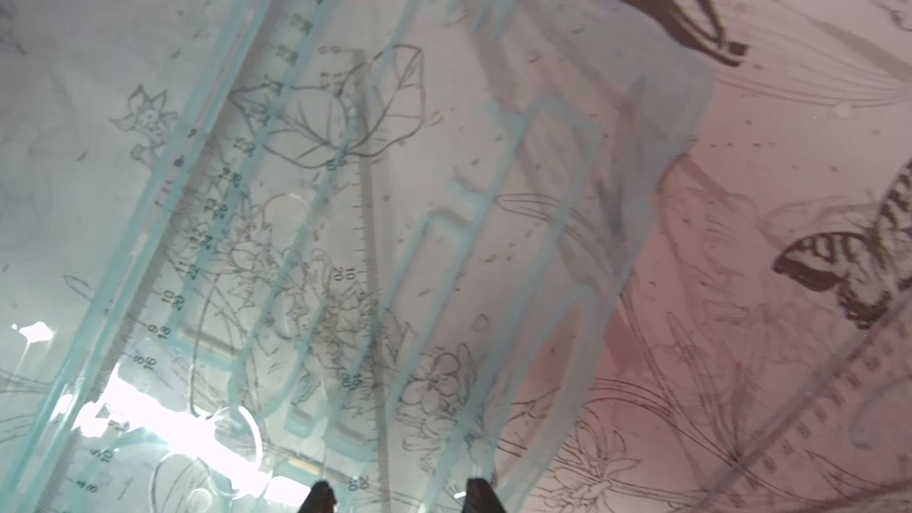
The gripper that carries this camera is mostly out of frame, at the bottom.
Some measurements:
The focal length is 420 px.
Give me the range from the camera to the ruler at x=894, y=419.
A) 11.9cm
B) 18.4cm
B)
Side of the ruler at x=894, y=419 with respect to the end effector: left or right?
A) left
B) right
B)
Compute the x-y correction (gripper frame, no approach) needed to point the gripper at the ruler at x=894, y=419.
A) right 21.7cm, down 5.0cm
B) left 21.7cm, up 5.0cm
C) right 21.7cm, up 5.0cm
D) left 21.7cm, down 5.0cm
A)
